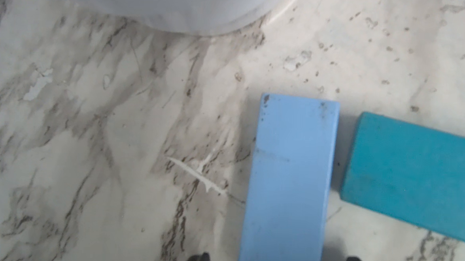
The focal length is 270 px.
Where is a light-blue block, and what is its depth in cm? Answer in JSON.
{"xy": [292, 162], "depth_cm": 9.5}
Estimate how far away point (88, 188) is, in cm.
12.8
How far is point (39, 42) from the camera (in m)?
0.143
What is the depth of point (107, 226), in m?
0.124
